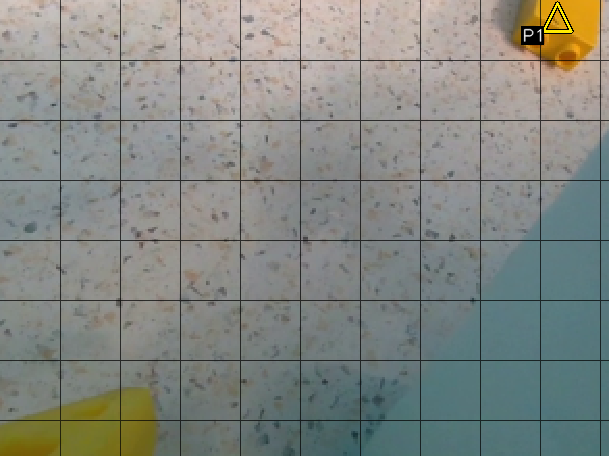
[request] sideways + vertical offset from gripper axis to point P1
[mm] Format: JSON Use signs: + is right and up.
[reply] {"right_mm": 115, "up_mm": 70}
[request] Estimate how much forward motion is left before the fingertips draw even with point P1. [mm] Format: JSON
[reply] {"value_mm": 159}
